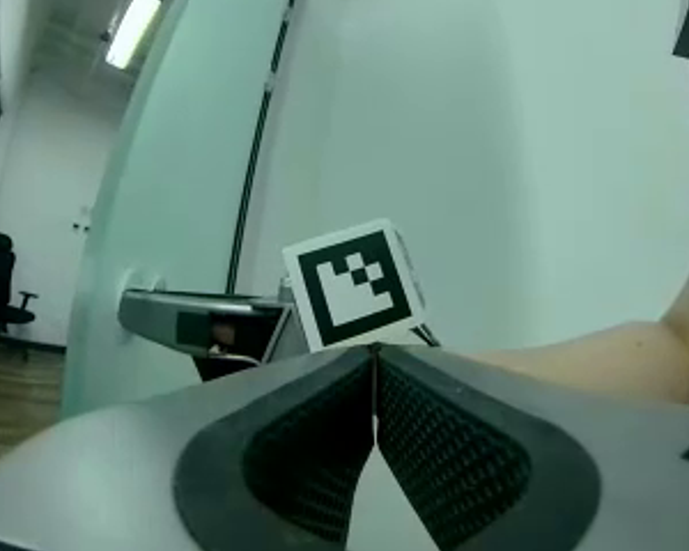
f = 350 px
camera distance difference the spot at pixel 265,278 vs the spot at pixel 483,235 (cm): 23.6
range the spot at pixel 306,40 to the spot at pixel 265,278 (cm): 86.7
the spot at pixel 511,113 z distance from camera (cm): 73.1
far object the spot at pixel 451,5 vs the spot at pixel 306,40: spot at pixel 306,40
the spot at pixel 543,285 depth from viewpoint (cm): 67.1
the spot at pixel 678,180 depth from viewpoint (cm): 48.4
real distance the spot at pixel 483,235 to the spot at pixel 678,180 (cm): 43.4
